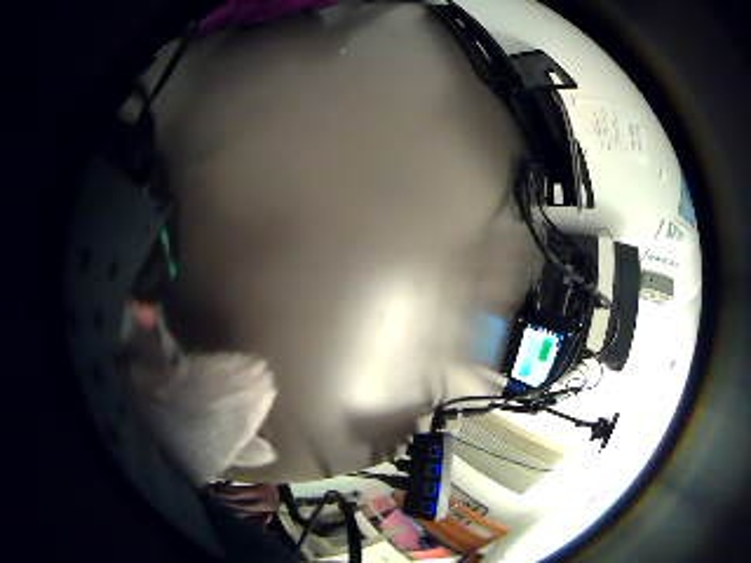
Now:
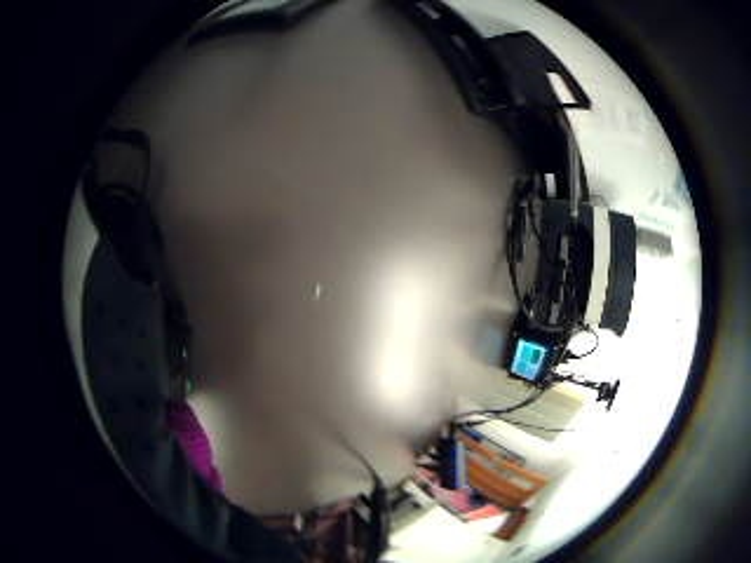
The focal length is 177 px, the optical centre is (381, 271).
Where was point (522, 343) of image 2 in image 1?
[528, 334]
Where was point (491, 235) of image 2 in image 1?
[498, 165]
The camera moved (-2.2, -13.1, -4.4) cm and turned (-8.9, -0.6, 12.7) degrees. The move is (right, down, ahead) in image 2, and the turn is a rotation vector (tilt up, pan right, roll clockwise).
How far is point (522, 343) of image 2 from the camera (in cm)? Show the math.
Same point in image 1: (528, 334)
Lens distortion: too large to triangulate
Depth by eye ~ 27.3 cm
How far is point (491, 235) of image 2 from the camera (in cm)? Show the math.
Same point in image 1: (498, 165)
Lens distortion: too large to triangulate
Depth by eye ~ 17.9 cm
